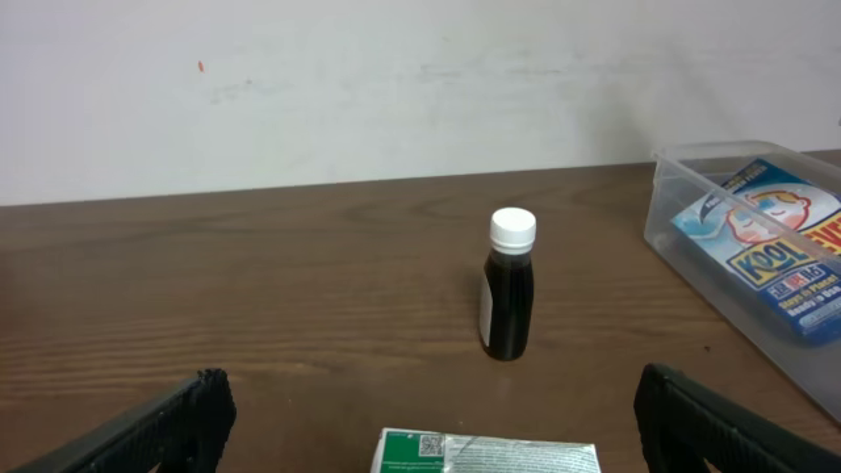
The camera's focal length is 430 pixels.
the way the container at <807, 368> has to move sideways to be horizontally centred in the shot: left.
The side of the image the bottle must move toward to reach the container at <807, 368> is the right.
In image terms, the vertical direction the bottle must move to reach the container at <807, 368> is down.
